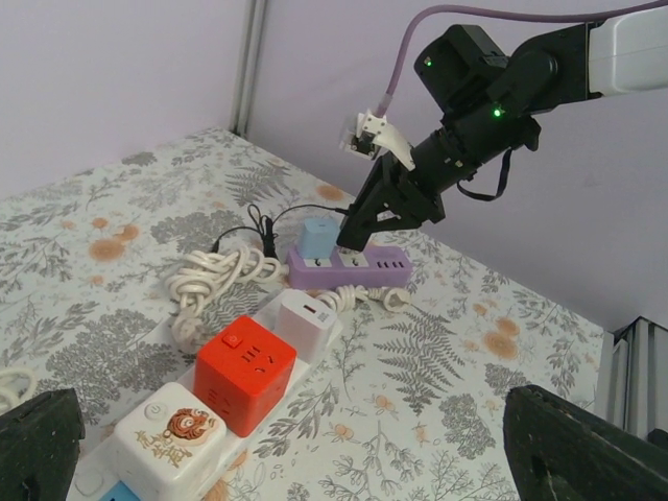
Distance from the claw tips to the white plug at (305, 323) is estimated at 12.3 inches.
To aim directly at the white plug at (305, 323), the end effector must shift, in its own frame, down.
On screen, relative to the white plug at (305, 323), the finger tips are lower.
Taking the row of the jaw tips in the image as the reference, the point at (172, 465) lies below it.
